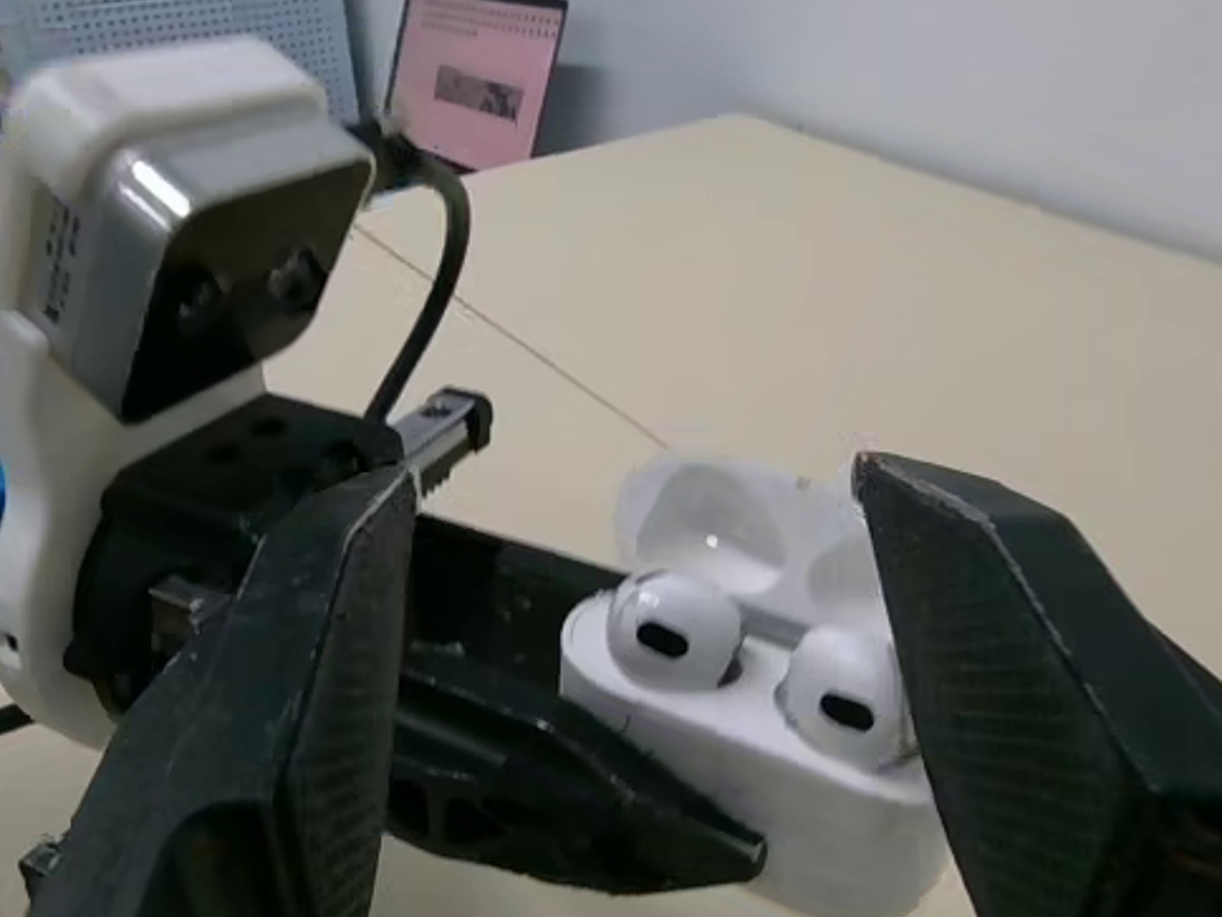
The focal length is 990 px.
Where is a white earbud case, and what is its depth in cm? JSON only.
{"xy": [834, 809], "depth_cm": 10.8}
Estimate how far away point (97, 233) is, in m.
0.12
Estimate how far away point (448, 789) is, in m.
0.12
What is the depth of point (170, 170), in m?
0.12
